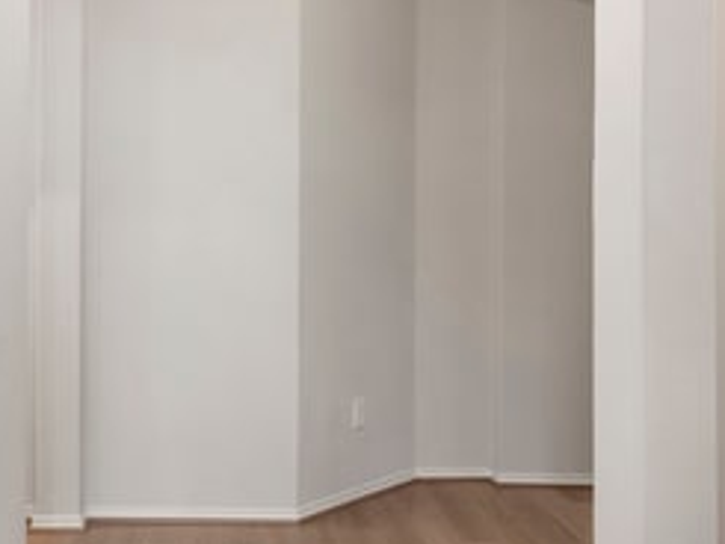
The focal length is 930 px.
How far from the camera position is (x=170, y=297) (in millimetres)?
3710

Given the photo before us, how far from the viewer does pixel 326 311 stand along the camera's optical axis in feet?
13.1

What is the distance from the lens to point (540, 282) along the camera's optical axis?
4.62 meters

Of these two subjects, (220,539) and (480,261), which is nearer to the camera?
(220,539)

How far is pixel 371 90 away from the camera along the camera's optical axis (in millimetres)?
4236

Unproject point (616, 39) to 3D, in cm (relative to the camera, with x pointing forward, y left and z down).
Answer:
(238, -60, -57)

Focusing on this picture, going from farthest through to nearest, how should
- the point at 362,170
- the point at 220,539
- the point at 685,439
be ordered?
the point at 362,170 > the point at 220,539 > the point at 685,439

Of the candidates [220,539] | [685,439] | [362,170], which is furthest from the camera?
[362,170]

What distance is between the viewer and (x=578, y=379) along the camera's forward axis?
15.3ft

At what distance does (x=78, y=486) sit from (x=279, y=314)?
3.43 ft

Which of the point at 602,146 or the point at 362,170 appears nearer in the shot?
the point at 602,146

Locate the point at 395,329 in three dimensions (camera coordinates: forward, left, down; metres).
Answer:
(4.43, -0.13, 0.27)

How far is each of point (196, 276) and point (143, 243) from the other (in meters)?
0.25

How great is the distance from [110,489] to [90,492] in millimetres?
83

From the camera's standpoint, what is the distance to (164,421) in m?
3.72

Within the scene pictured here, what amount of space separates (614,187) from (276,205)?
1.66 metres

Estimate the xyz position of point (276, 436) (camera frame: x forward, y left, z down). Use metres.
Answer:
(3.77, 0.36, 0.66)

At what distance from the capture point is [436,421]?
4.60 metres

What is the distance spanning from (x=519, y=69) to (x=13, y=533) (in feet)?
10.5

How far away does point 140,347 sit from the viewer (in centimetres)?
369

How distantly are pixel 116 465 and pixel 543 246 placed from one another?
7.35ft

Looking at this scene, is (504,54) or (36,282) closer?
(36,282)

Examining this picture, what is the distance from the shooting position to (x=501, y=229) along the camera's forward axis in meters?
4.59
